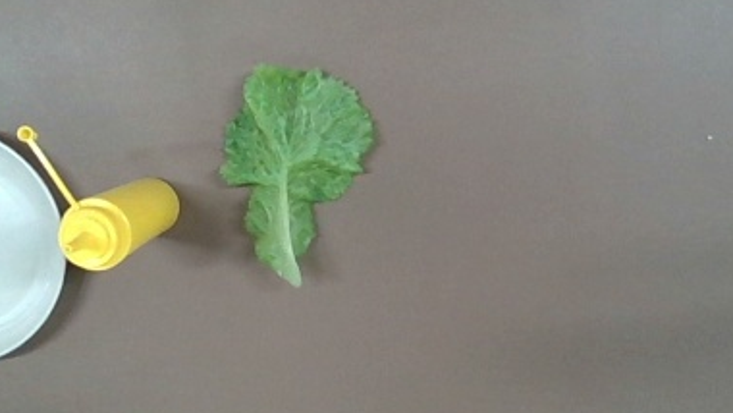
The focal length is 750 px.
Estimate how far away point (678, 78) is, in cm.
59.5
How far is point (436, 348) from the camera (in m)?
0.626
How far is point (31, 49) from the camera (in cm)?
60.8
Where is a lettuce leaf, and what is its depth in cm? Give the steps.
Pixel: (296, 145)
Edges: (246, 228), (331, 77)
Apparent size = sqrt((331 - 246)**2 + (228 - 77)**2) = 173 px
True size ~ 14.0 cm
Depth = focal length * true size / apparent size = 750 * 14.0 / 173 = 60.7 cm
